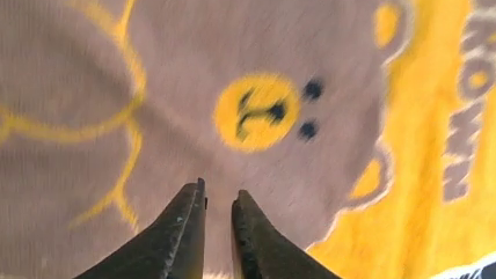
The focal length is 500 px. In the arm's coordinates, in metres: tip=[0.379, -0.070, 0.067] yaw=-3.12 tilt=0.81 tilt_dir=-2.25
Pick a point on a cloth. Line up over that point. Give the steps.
Cloth: pixel (319, 29)
Spot straight below the gripper: (141, 153)
Error right in the picture ≈ 0.087 m
Error up in the picture ≈ 0.043 m
Picture right, in the arm's axes = (cos(yaw), sin(yaw)) = (cos(-3.12), sin(-3.12)) = (-1.000, -0.022)
Picture up, in the arm's axes = (-sin(yaw), cos(yaw)) = (0.022, -1.000)
Move = error right × picture right + error up × picture up = 0.087 × (-1.000, -0.022) + 0.043 × (0.022, -1.000) = (-0.086, -0.045) m
Goal = tip + move = (0.379, -0.070) + (-0.086, -0.045) = (0.293, -0.115) m
Length of the move = √((-0.086)² + (-0.045)²) = 0.097 m
Lined up already (within 0.02 m)? 0.097 ≥ 0.02, so no
